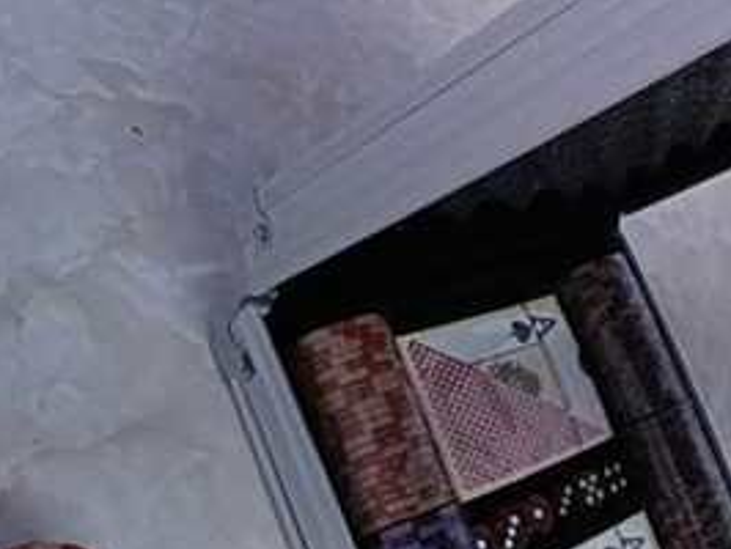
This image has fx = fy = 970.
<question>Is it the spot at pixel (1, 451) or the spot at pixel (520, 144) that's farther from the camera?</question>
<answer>The spot at pixel (1, 451)</answer>
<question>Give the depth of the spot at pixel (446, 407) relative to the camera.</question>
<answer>Roughly 35 centimeters</answer>
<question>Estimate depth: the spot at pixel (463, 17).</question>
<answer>Roughly 51 centimeters</answer>
